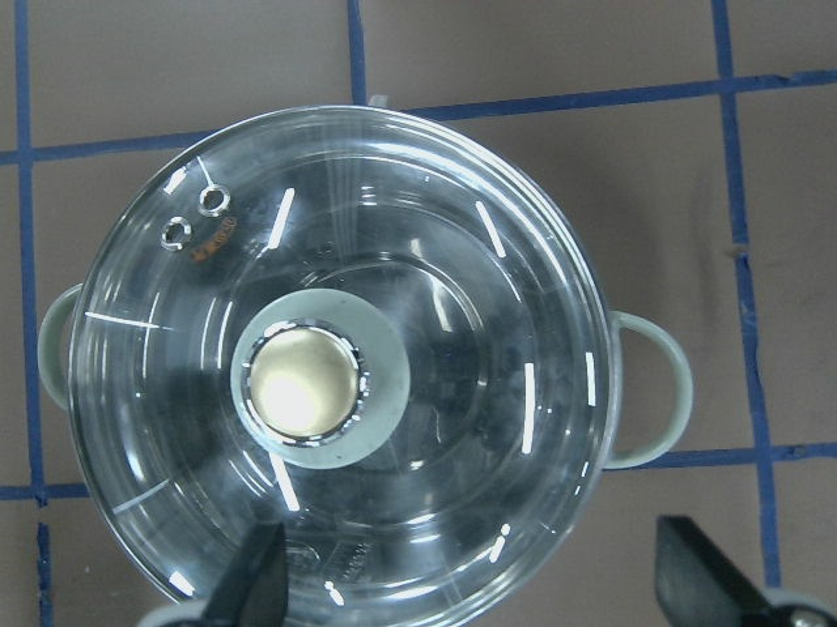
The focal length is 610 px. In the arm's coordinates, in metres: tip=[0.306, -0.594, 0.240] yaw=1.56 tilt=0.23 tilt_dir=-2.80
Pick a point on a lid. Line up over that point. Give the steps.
Lid: pixel (341, 338)
Where the gripper would land: (471, 450)
Error right in the picture ≈ -0.042 m
Error up in the picture ≈ 0.055 m
Picture right, in the arm's axes = (cos(yaw), sin(yaw)) = (cos(1.56), sin(1.56)) = (0.011, 1.000)
Picture up, in the arm's axes = (-sin(yaw), cos(yaw)) = (-1.000, 0.011)
Move = error right × picture right + error up × picture up = -0.042 × (0.011, 1.000) + 0.055 × (-1.000, 0.011) = (-0.055, -0.041) m
Target = tip + move = (0.306, -0.594) + (-0.055, -0.041) = (0.251, -0.635) m
Distance to move = √((-0.055)² + (-0.041)²) = 0.069 m
Already lined up (within 0.02 m)? 0.069 ≥ 0.02, so no
